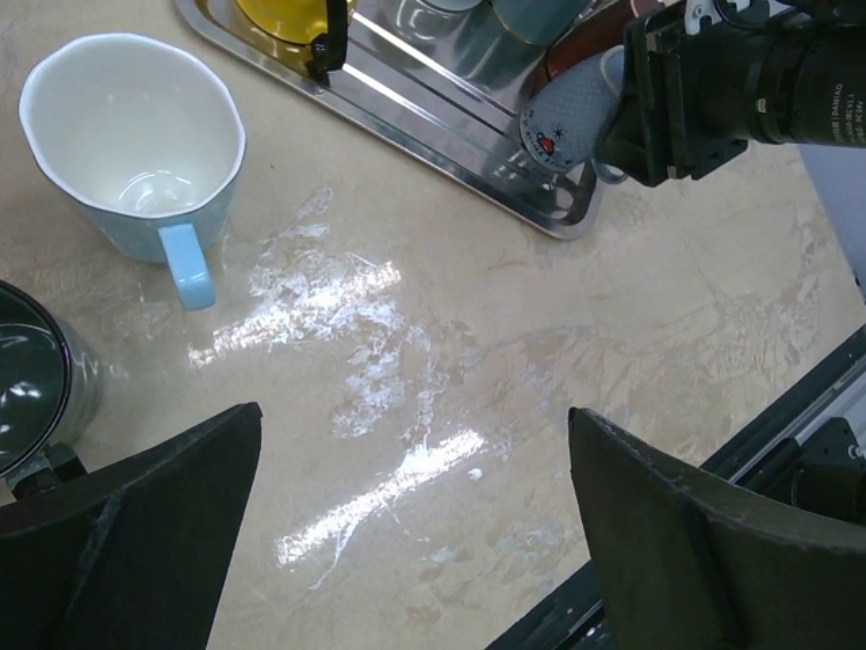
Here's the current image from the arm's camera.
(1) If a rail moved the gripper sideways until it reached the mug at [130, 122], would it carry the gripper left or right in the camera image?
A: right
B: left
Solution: B
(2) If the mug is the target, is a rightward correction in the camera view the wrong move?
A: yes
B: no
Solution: A
